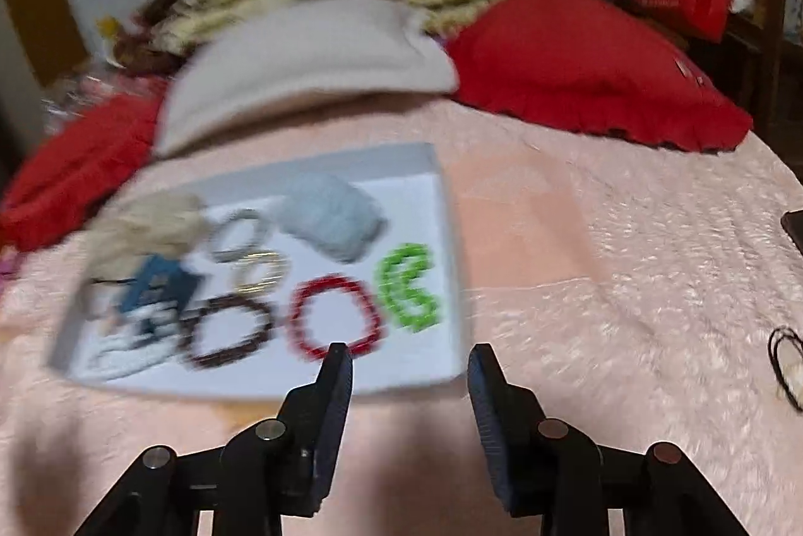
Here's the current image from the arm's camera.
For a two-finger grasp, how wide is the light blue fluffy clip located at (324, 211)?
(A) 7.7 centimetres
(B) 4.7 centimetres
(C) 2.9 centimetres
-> (A) 7.7 centimetres
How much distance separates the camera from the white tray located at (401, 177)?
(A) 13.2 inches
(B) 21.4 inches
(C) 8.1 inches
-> (A) 13.2 inches
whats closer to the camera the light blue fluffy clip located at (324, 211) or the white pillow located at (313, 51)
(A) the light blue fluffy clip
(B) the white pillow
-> (A) the light blue fluffy clip
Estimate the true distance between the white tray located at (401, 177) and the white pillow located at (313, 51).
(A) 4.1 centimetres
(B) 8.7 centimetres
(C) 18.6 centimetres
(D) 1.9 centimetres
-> (C) 18.6 centimetres
